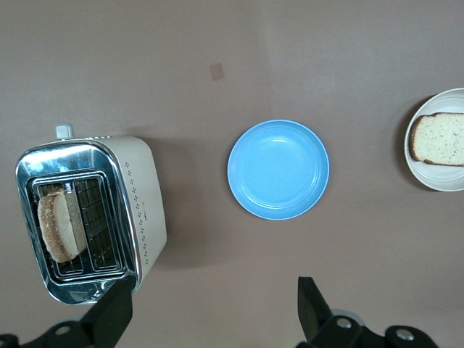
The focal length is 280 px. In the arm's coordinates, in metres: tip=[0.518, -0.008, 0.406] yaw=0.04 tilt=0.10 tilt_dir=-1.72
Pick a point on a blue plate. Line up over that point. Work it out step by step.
Blue plate: pixel (278, 167)
Spot straight below the gripper: (232, 171)
Error right in the picture ≈ 0.090 m
Error up in the picture ≈ 0.004 m
Picture right, in the arm's axes = (cos(yaw), sin(yaw)) = (cos(0.04), sin(0.04)) = (0.999, 0.040)
Picture up, in the arm's axes = (-sin(yaw), cos(yaw)) = (-0.040, 0.999)
Move = error right * picture right + error up * picture up = 0.090 * (0.999, 0.040) + 0.004 * (-0.040, 0.999) = (0.090, 0.008) m
New position = tip + move = (0.518, -0.008) + (0.090, 0.008) = (0.608, 0.000) m
Distance to move = sqrt(0.090^2 + 0.008^2) = 0.090 m
Already lined up (within 0.02 m)? 0.090 >= 0.02, so no
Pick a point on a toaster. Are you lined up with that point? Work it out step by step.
Toaster: pixel (109, 170)
Spot straight below the gripper: (232, 171)
Error right in the picture ≈ -0.168 m
Error up in the picture ≈ 0.031 m
Picture right, in the arm's axes = (cos(yaw), sin(yaw)) = (cos(0.04), sin(0.04)) = (0.999, 0.040)
Picture up, in the arm's axes = (-sin(yaw), cos(yaw)) = (-0.040, 0.999)
Move = error right * picture right + error up * picture up = -0.168 * (0.999, 0.040) + 0.031 * (-0.040, 0.999) = (-0.169, 0.024) m
New position = tip + move = (0.518, -0.008) + (-0.169, 0.024) = (0.349, 0.016) m
Distance to move = sqrt((-0.169)^2 + 0.024^2) = 0.171 m
Lined up (within 0.02 m)? 0.171 >= 0.02, so no
